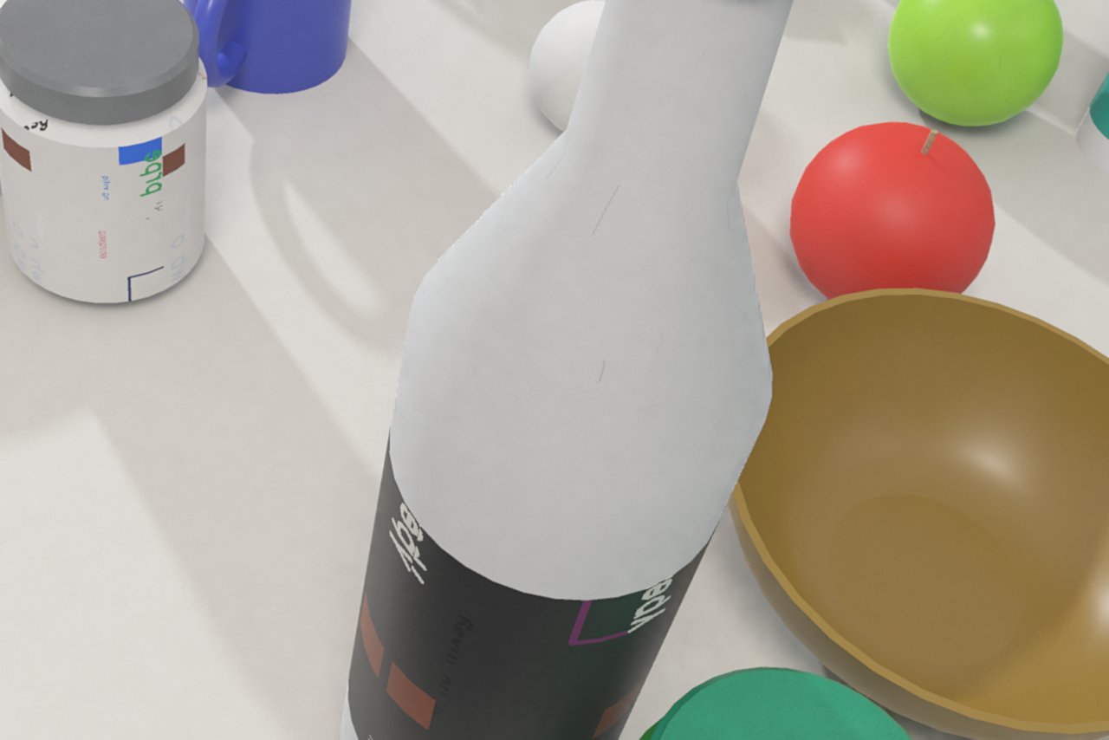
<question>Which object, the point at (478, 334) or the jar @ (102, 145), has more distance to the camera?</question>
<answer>The jar @ (102, 145).</answer>
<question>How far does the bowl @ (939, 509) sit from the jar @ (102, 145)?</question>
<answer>0.309 m.</answer>
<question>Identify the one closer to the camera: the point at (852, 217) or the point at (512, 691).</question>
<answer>The point at (512, 691).</answer>
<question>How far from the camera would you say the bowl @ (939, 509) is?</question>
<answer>0.541 m.</answer>
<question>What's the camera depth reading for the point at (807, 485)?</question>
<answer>0.531 m.</answer>
